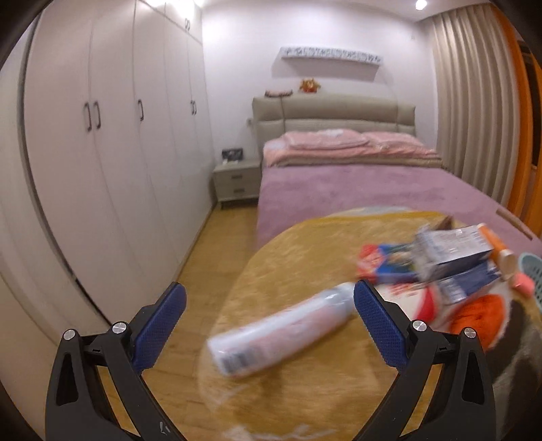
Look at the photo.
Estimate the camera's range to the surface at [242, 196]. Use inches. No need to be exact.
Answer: 84 inches
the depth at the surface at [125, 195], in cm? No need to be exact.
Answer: 80 centimeters
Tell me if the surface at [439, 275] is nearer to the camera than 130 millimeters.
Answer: nope
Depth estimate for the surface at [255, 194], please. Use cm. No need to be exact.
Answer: 212 centimeters
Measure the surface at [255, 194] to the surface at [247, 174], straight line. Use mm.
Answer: 227 millimeters
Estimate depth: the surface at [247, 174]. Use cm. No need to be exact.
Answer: 203 centimeters
